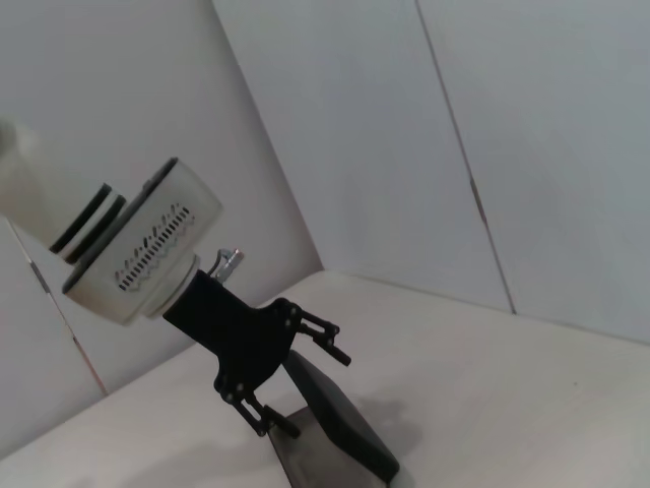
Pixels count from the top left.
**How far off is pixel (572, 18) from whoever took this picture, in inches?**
Looks like 17.9 inches.

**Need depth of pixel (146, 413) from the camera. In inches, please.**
It's about 30.3 inches away.

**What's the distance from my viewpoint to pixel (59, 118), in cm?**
About 79.8 centimeters.

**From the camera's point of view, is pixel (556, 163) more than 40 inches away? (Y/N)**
N

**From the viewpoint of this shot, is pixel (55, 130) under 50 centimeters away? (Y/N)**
N

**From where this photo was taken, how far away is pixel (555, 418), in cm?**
51.4 centimeters or so.

